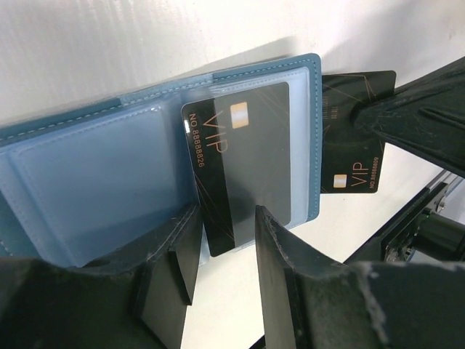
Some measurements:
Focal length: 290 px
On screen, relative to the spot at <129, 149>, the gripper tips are lower.
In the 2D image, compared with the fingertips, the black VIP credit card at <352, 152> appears higher.
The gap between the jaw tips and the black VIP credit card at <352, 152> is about 0.10 m.
